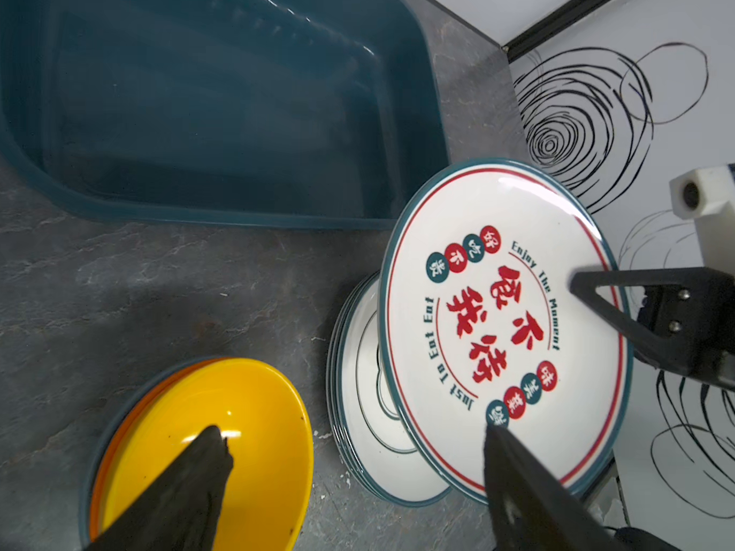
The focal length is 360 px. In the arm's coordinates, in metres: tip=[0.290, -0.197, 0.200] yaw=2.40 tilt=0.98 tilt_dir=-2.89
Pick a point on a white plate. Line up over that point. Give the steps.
White plate: at (397, 469)
Going straight down, the gripper lands at: (193, 400)
Error right in the image ~ 0.190 m
Error up in the image ~ -0.067 m
Image right, in the arm's axes = (cos(yaw), sin(yaw)) = (cos(2.40), sin(2.40)) = (-0.737, 0.675)
Image up, in the arm's axes = (-sin(yaw), cos(yaw)) = (-0.675, -0.737)
Move = error right * image right + error up * image up = 0.190 * (-0.737, 0.675) + (-0.067) * (-0.675, -0.737) = (-0.095, 0.178) m
New position = tip + move = (0.290, -0.197) + (-0.095, 0.178) = (0.195, -0.019) m
Distance to move = sqrt((-0.095)**2 + 0.178**2) = 0.202 m
Already lined up (within 0.02 m)? 0.202 >= 0.02, so no
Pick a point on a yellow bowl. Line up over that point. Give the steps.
Yellow bowl: at (233, 393)
Going straight down, the gripper lands at: (193, 400)
Error right in the image ~ 0.023 m
Error up in the image ~ 0.002 m
Image right, in the arm's axes = (cos(yaw), sin(yaw)) = (cos(2.40), sin(2.40)) = (-0.737, 0.675)
Image up, in the arm's axes = (-sin(yaw), cos(yaw)) = (-0.675, -0.737)
Move = error right * image right + error up * image up = 0.023 * (-0.737, 0.675) + 0.002 * (-0.675, -0.737) = (-0.018, 0.014) m
New position = tip + move = (0.290, -0.197) + (-0.018, 0.014) = (0.272, -0.183) m
Distance to move = sqrt((-0.018)**2 + 0.014**2) = 0.023 m
Already lined up (within 0.02 m)? 0.023 >= 0.02, so no
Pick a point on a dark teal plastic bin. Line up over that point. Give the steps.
Dark teal plastic bin: at (208, 79)
Going straight down, the gripper lands at: (193, 400)
Error right in the image ~ -0.002 m
Error up in the image ~ 0.226 m
Image right, in the arm's axes = (cos(yaw), sin(yaw)) = (cos(2.40), sin(2.40)) = (-0.737, 0.675)
Image up, in the arm's axes = (-sin(yaw), cos(yaw)) = (-0.675, -0.737)
Move = error right * image right + error up * image up = -0.002 * (-0.737, 0.675) + 0.226 * (-0.675, -0.737) = (-0.151, -0.168) m
New position = tip + move = (0.290, -0.197) + (-0.151, -0.168) = (0.139, -0.365) m
Distance to move = sqrt((-0.151)**2 + (-0.168)**2) = 0.226 m
Already lined up (within 0.02 m)? 0.226 >= 0.02, so no
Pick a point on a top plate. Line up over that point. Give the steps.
Top plate: at (497, 351)
Going straight down, the gripper lands at: (193, 400)
Error right in the image ~ 0.165 m
Error up in the image ~ 0.023 m
Image right, in the arm's axes = (cos(yaw), sin(yaw)) = (cos(2.40), sin(2.40)) = (-0.737, 0.675)
Image up, in the arm's axes = (-sin(yaw), cos(yaw)) = (-0.675, -0.737)
Move = error right * image right + error up * image up = 0.165 * (-0.737, 0.675) + 0.023 * (-0.675, -0.737) = (-0.137, 0.094) m
New position = tip + move = (0.290, -0.197) + (-0.137, 0.094) = (0.153, -0.103) m
Distance to move = sqrt((-0.137)**2 + 0.094**2) = 0.166 m
Already lined up (within 0.02 m)? 0.166 >= 0.02, so no
